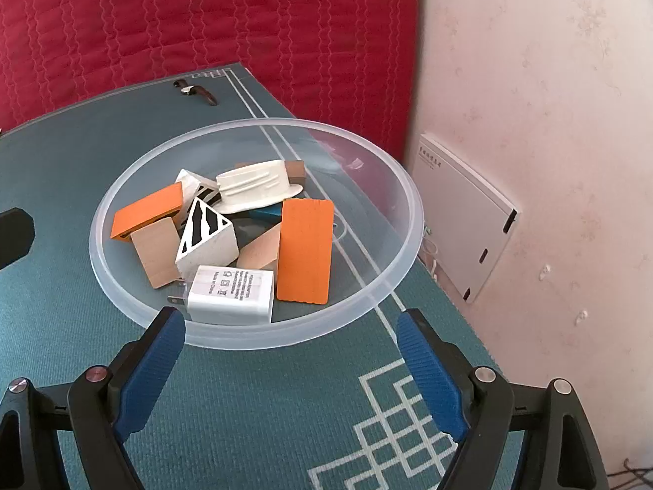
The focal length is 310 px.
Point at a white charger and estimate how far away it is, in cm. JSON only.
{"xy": [234, 295], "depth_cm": 15.3}
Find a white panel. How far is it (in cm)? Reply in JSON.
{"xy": [467, 208], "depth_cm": 70.9}
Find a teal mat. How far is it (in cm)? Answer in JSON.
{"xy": [239, 427], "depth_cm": 12.3}
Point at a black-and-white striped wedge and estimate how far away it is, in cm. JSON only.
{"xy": [209, 238], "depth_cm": 17.3}
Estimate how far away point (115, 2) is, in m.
0.453
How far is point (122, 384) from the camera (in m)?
0.062
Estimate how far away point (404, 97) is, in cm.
81.0
